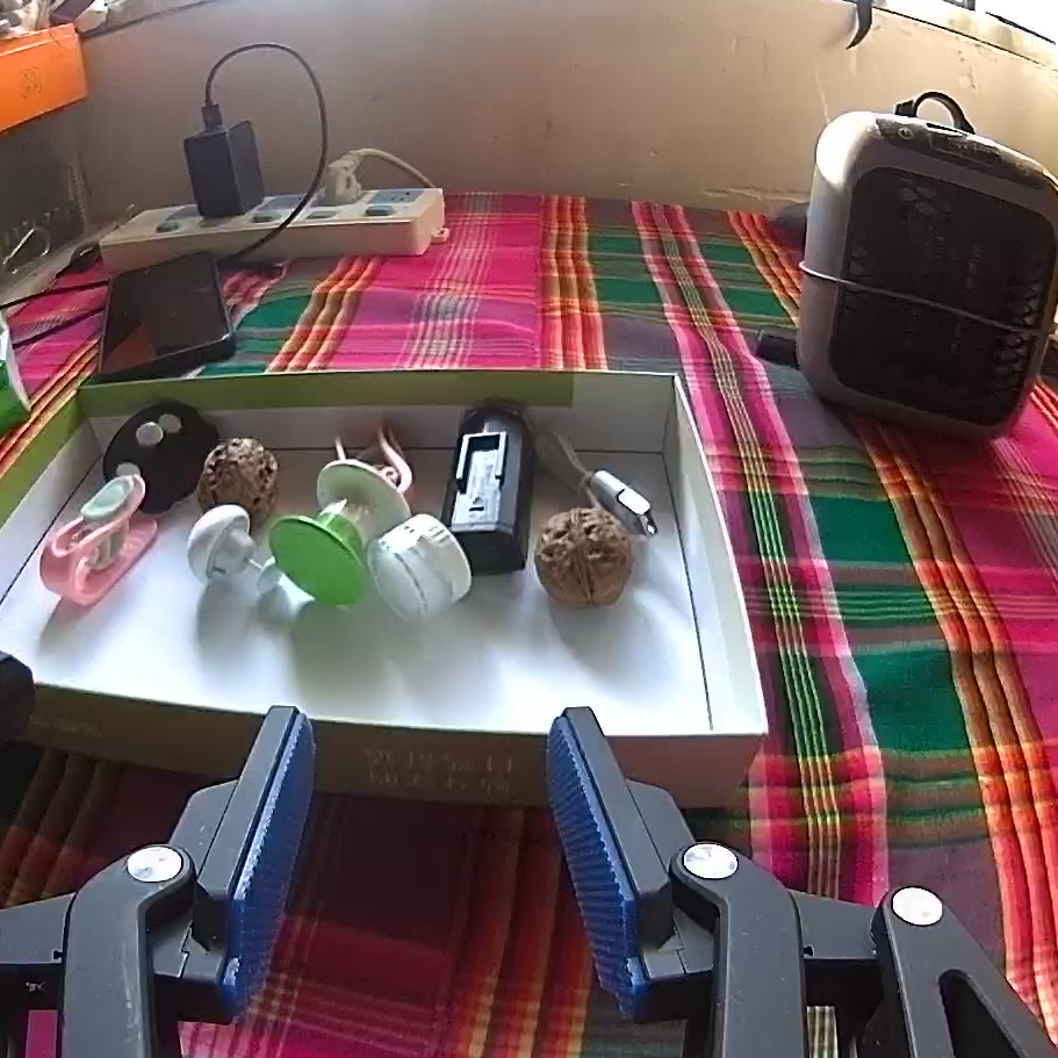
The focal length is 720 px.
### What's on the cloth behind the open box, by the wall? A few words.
A power strip, phone and cables

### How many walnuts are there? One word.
Two

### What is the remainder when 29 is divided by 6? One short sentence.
The remainder is 5.

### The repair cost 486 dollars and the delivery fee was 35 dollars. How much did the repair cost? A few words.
486 dollars

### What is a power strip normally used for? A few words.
Powering several devices at once

### teleop here, will the black charger at (490,489) fit between the pads at 4 cm open? Return a boolean.
true

